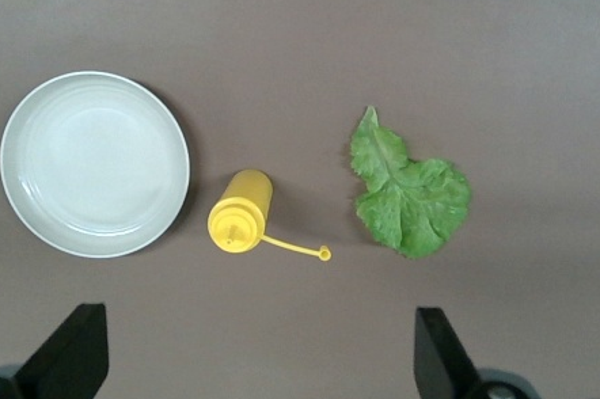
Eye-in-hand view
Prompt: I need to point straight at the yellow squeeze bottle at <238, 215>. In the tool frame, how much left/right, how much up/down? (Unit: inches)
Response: 1.5 inches to the left; 1.6 inches down

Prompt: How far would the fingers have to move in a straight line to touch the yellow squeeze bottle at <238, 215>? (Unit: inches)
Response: around 10.4 inches

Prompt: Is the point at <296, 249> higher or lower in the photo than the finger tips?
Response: higher

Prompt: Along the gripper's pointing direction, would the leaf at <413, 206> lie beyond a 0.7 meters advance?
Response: no

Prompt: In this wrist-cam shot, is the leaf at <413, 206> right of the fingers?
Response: yes

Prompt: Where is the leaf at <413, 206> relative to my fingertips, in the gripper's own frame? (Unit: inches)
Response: 5.3 inches to the right; 2.7 inches down; 15.3 inches forward

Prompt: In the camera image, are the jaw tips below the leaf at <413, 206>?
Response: yes

